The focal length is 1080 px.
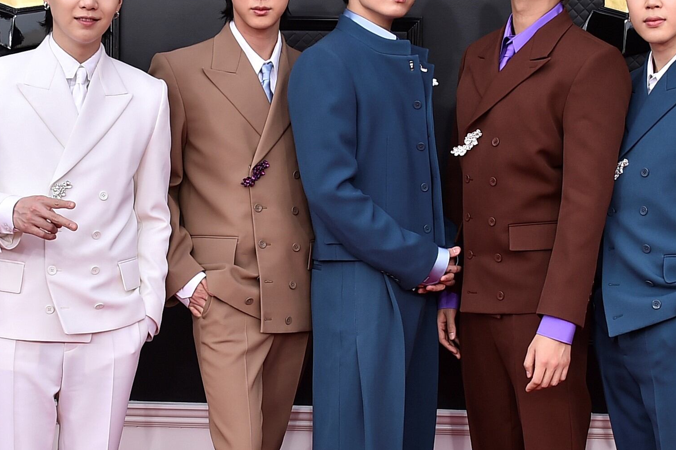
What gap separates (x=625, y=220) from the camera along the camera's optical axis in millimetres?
2493

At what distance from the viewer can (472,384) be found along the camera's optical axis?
8.97ft

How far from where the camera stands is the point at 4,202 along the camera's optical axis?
2.36m

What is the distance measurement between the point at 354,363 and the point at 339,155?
1.60 ft

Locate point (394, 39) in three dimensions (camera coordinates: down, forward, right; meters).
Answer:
(-0.45, 2.66, 0.14)

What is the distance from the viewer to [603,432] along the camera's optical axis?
3.30 metres

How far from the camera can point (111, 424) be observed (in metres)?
2.53

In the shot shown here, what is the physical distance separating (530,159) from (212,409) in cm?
98

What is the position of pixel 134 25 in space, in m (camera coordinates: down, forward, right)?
(-0.61, 3.38, -0.63)

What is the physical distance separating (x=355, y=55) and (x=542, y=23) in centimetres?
46

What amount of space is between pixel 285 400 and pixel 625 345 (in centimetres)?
84

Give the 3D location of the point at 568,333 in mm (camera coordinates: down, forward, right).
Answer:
(249, 2465, 529)

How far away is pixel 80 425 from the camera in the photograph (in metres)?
2.50

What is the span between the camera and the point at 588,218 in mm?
2454

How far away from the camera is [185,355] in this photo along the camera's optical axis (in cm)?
336

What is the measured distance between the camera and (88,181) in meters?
2.45

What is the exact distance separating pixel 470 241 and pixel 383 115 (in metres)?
0.38

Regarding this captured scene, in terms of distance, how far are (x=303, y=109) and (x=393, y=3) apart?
341 millimetres
